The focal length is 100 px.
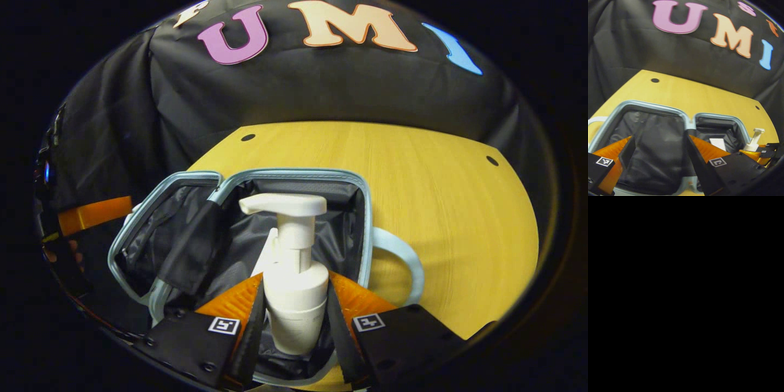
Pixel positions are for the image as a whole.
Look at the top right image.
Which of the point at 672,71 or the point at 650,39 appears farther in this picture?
the point at 672,71

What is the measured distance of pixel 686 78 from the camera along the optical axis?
2.260 ft

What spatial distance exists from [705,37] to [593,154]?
0.68 m

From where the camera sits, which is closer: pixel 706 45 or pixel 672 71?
pixel 706 45

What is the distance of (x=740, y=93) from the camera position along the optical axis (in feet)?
2.58

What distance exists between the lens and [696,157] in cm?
9.4

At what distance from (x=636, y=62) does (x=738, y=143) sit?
30.51 inches

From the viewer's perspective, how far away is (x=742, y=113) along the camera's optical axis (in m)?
0.55

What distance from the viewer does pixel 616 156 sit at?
0.218 ft

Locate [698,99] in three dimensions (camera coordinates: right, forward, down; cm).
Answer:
(6.8, 52.5, 1.1)

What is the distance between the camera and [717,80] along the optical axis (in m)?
0.70

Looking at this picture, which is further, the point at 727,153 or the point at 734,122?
the point at 734,122

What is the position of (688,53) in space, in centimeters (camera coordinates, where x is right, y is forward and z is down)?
(2.8, 56.0, -31.0)

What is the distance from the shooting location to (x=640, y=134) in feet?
0.75

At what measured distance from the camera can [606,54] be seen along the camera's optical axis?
0.45 meters

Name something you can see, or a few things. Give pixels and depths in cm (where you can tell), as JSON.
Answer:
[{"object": "white tube", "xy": [717, 143], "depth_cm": 30.6}, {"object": "pump bottle", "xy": [753, 140]}]

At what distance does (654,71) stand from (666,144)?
0.57 meters

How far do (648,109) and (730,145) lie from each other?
336mm
